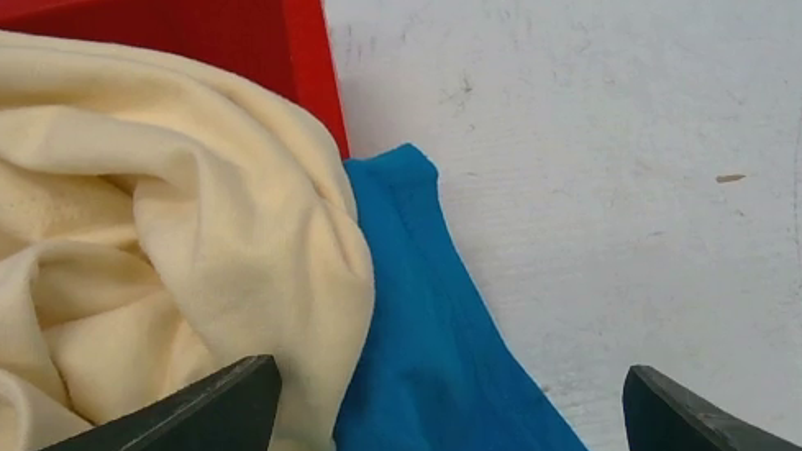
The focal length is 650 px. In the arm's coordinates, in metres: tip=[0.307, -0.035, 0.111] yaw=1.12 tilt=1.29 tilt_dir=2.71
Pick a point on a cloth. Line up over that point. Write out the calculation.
Cloth: pixel (153, 228)
Where the gripper would land: (465, 436)
Error right in the picture ≈ -0.074 m
Error up in the picture ≈ 0.035 m
Picture right, in the arm's axes = (cos(yaw), sin(yaw)) = (cos(1.12), sin(1.12)) = (0.436, 0.900)
Picture up, in the arm's axes = (-sin(yaw), cos(yaw)) = (-0.900, 0.436)
Move = error right × picture right + error up × picture up = -0.074 × (0.436, 0.900) + 0.035 × (-0.900, 0.436) = (-0.064, -0.051) m
New position = tip + move = (0.307, -0.035) + (-0.064, -0.051) = (0.243, -0.086) m
Distance to move = √((-0.064)² + (-0.051)²) = 0.082 m
Lined up before the move (within 0.02 m)? 0.082 ≥ 0.02, so no
